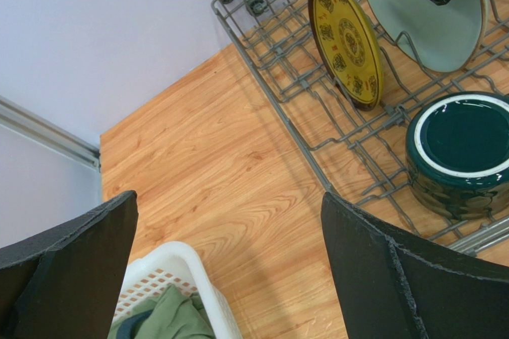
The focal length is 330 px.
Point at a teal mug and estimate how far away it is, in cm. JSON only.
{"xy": [473, 133], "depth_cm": 24.1}
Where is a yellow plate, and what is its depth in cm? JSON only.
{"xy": [340, 25], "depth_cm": 35.0}
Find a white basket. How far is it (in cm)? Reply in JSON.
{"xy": [171, 265], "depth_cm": 33.1}
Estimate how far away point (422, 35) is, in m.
0.337
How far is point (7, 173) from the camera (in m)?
0.514
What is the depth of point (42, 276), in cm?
7.4
